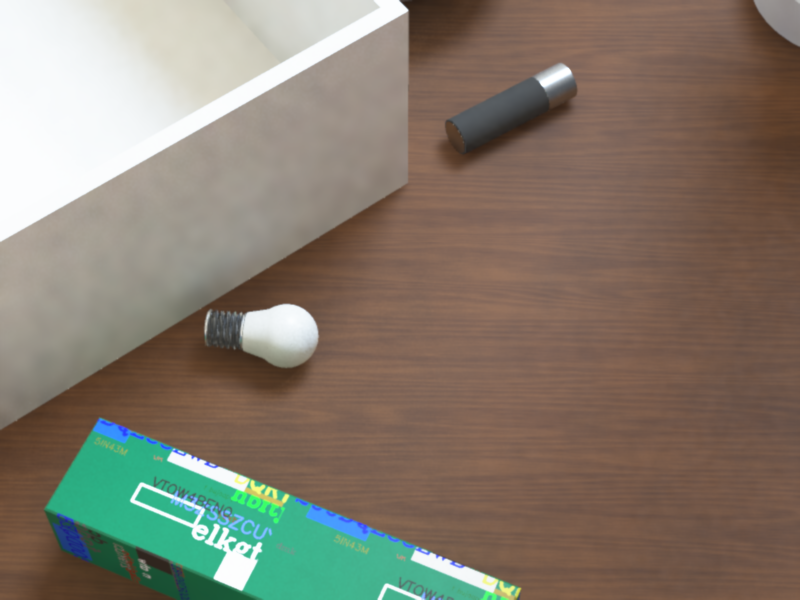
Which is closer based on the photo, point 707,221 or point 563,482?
point 563,482

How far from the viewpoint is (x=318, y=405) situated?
2.396ft

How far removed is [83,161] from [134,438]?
0.580 ft

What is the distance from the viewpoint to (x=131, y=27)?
2.761 feet

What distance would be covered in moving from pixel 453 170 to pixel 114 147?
16.2 centimetres

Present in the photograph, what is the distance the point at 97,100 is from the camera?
81.7 cm

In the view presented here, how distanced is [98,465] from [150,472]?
0.021 metres

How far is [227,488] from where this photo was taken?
66.4cm

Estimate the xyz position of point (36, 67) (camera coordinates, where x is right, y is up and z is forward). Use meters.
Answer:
(-0.179, 0.115, 0.828)

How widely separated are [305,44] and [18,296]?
0.201 meters

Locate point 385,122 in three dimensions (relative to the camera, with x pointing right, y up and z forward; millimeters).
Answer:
(-6, 78, 743)

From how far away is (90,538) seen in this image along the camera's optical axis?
66.5 centimetres

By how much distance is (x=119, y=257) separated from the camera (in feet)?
2.258

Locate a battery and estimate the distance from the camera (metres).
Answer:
(511,108), 0.796 metres

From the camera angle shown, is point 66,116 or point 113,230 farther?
point 66,116

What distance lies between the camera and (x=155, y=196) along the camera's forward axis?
2.210ft

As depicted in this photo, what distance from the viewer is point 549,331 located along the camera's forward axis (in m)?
0.750

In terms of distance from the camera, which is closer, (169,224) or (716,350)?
(169,224)
